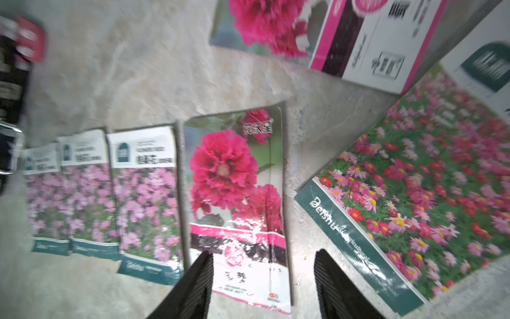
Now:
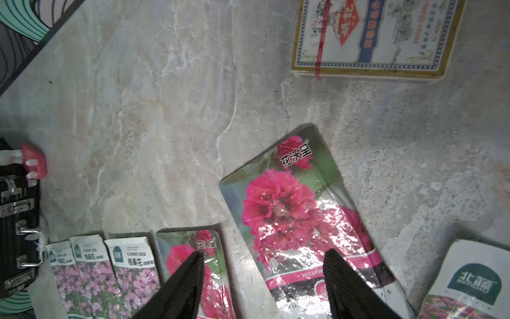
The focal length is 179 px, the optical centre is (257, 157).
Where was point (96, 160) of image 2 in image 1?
[116, 32]
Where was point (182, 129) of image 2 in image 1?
out of view
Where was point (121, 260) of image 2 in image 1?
[126, 159]
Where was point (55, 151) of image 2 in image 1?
[61, 25]
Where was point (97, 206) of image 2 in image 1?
[105, 95]
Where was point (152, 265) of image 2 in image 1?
[170, 165]
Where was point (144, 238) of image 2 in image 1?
[166, 128]
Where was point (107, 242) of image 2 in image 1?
[111, 137]
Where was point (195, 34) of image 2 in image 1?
out of view
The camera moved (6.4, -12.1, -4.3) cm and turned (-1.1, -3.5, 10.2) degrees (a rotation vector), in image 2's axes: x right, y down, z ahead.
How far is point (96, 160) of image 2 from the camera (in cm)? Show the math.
Match in image 1: (116, 32)
Lens distortion: small, but non-square pixels can throw off triangulation
Depth by eye ≈ 27.5 cm
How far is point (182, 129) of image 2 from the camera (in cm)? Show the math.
Match in image 1: out of view, so can't triangulate
Depth by eye ≈ 20.2 cm
